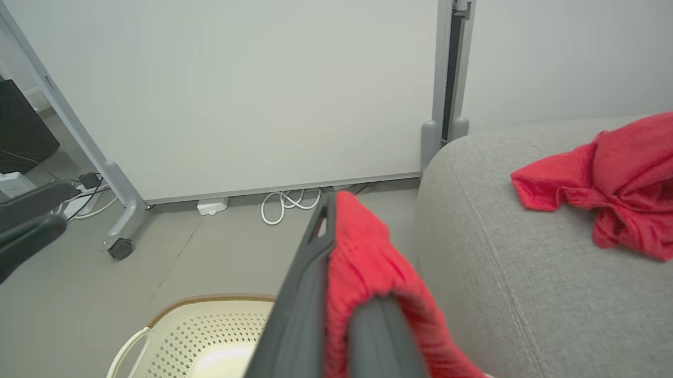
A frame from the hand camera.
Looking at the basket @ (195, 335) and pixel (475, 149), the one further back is the basket @ (195, 335).
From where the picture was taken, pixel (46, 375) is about 56 centimetres away.
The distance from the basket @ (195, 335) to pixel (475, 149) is 59 centimetres.
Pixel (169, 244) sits 83 centimetres from the camera.
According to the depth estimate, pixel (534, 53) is 59 centimetres from the camera.
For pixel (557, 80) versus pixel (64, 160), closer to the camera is pixel (557, 80).
